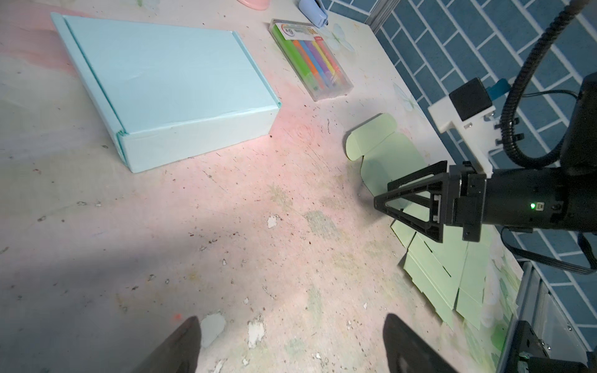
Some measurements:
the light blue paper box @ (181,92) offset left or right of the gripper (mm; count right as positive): -91
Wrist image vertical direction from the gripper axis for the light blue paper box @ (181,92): up
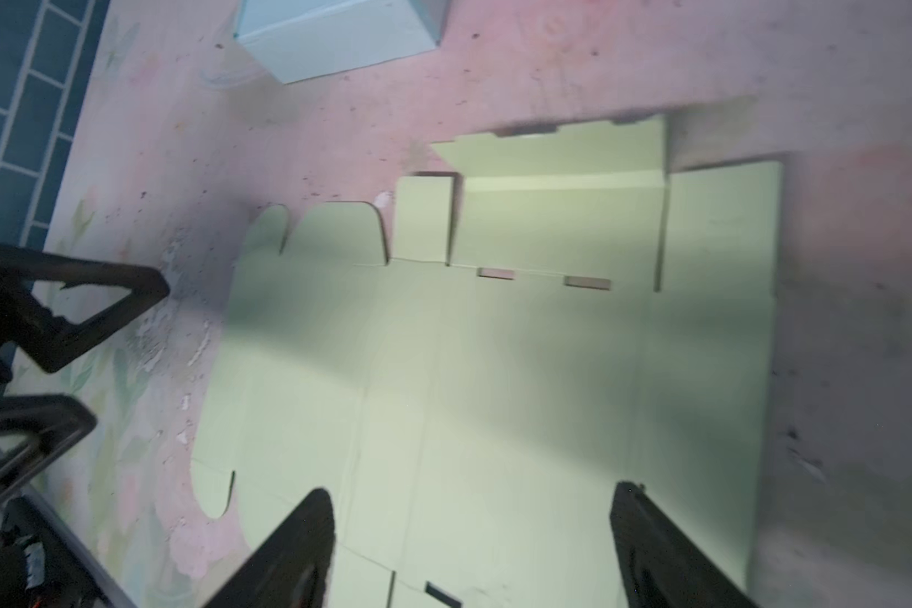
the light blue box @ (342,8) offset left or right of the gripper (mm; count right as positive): -70
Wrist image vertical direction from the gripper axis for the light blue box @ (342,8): up
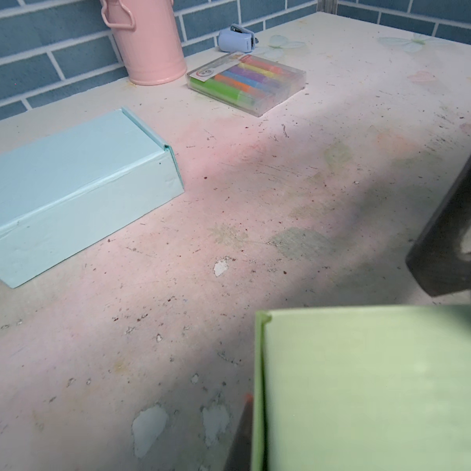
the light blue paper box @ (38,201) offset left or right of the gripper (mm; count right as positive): -160
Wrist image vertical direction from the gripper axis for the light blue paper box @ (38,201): up
